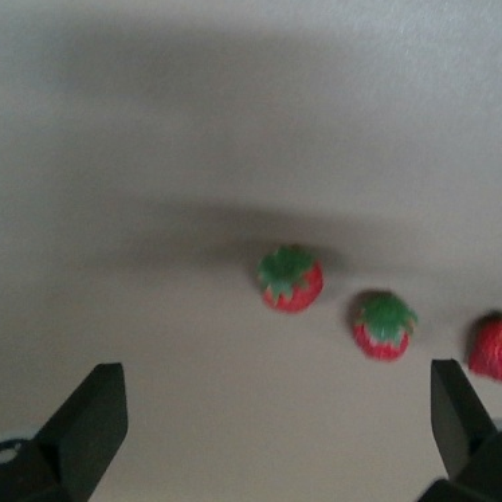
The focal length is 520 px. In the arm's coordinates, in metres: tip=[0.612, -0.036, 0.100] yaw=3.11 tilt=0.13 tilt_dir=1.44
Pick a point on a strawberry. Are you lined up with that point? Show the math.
Strawberry: pixel (290, 273)
Going straight down, the gripper lands at: (291, 262)
Error right in the picture ≈ 0.000 m
Error up in the picture ≈ -0.004 m
Picture right, in the arm's axes = (cos(yaw), sin(yaw)) = (cos(3.11), sin(3.11)) = (-1.000, 0.032)
Picture up, in the arm's axes = (-sin(yaw), cos(yaw)) = (-0.032, -1.000)
Move = error right × picture right + error up × picture up = 0.000 × (-1.000, 0.032) + (-0.004) × (-0.032, -1.000) = (0.000, 0.004) m
New position = tip + move = (0.612, -0.036) + (0.000, 0.004) = (0.612, -0.032) m
Distance to move = √(0.000² + 0.004²) = 0.004 m
Lined up (within 0.02 m)? 0.004 < 0.02, so yes
